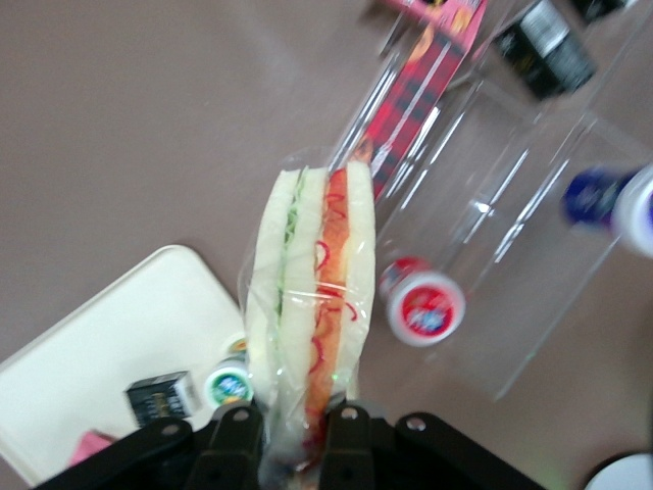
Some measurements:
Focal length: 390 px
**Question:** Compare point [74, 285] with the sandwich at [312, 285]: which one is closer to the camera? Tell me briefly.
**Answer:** The sandwich at [312, 285], I think.

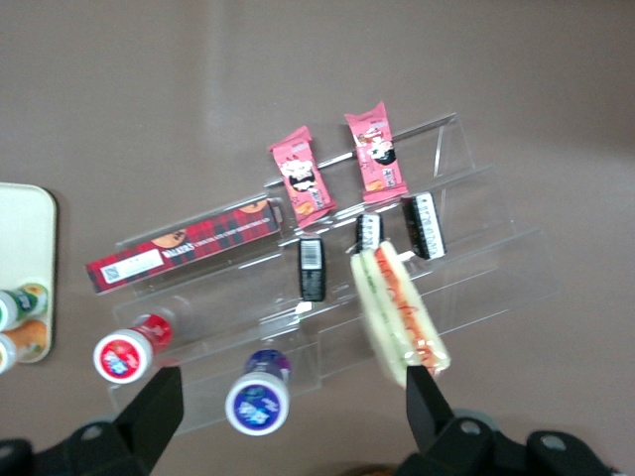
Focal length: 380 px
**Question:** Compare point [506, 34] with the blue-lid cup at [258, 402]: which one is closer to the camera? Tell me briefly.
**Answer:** The blue-lid cup at [258, 402], I think.

